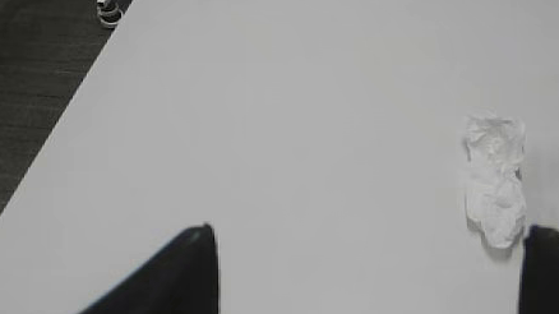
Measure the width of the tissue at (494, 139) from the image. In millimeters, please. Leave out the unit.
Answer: 37
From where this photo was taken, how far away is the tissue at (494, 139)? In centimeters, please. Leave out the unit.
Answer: 44.4
